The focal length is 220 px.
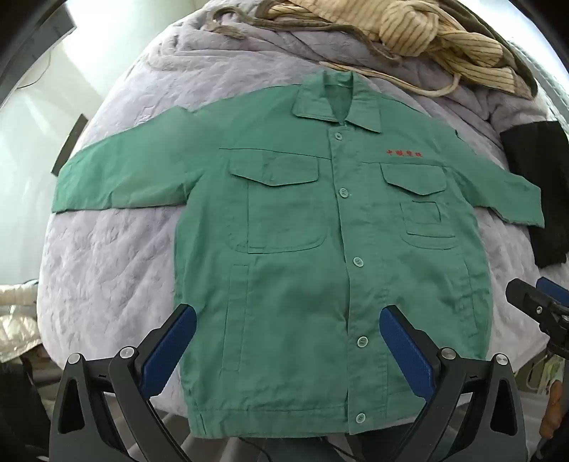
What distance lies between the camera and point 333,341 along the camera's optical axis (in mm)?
238

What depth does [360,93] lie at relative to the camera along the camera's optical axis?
1.175 feet

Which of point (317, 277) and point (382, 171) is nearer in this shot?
point (317, 277)

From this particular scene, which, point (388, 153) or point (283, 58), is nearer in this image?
point (388, 153)

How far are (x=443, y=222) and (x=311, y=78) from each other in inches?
14.54

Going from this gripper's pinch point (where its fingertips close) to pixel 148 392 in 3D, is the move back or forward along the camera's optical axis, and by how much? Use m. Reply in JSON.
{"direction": "back", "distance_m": 0.078}

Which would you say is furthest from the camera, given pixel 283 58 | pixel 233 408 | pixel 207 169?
pixel 283 58

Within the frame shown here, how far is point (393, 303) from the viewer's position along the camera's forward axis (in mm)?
252

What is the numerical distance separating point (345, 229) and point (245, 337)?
0.189 meters

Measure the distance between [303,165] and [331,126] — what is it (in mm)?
109

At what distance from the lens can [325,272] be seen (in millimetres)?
261

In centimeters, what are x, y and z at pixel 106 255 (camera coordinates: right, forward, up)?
(-30.0, 27.5, -2.6)

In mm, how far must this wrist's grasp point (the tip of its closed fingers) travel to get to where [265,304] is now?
130

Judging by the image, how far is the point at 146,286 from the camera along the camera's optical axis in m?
0.265

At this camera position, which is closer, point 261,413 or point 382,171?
point 261,413

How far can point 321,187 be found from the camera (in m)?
0.306

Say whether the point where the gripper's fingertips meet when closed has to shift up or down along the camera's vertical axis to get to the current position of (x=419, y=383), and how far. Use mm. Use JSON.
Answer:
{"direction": "down", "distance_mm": 20}

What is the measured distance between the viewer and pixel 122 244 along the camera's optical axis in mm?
282

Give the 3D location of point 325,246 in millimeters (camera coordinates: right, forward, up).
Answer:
(50, 275, -8)

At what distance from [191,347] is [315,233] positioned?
0.214 meters

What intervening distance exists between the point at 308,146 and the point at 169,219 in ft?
0.805

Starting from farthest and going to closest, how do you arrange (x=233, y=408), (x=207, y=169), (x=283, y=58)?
(x=283, y=58) > (x=207, y=169) > (x=233, y=408)

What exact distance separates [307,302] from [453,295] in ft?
0.754

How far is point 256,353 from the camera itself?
0.232 meters

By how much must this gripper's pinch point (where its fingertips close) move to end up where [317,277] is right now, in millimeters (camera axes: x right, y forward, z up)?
(38, 129, -10)

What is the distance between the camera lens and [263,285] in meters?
0.258

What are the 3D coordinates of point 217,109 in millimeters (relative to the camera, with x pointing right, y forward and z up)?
(-126, 338, 242)
